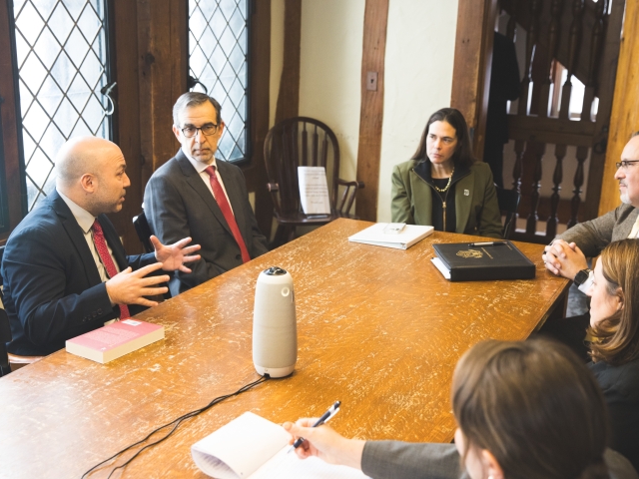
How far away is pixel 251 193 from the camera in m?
4.69

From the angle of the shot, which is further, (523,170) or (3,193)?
(523,170)

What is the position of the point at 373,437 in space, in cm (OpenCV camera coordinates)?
(12, 42, 150)

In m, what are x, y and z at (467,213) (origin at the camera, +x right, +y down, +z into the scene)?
(0.74, -0.13, 3.51)

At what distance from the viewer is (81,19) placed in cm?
323

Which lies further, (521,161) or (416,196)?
(521,161)

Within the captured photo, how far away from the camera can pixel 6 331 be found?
1886 millimetres

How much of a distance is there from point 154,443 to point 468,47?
3.50 metres

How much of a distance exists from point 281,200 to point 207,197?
167 centimetres

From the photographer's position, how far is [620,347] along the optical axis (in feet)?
5.31

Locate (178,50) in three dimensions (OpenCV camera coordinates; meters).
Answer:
(-0.75, -1.00, 3.72)

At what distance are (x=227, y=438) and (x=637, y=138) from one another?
211cm

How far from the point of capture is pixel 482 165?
3587 millimetres

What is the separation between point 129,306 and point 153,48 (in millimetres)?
1526

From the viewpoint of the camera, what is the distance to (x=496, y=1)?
4.39 m

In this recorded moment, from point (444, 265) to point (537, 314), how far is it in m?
0.47

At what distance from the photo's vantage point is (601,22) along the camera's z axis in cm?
501

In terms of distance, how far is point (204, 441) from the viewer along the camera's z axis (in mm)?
1407

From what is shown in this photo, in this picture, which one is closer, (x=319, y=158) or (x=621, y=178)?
(x=621, y=178)

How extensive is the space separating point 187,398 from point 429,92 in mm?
3285

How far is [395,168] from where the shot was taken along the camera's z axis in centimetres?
359

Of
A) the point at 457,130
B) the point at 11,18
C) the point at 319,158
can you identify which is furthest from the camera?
the point at 319,158

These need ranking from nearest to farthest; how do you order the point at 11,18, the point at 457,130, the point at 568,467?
the point at 568,467, the point at 11,18, the point at 457,130
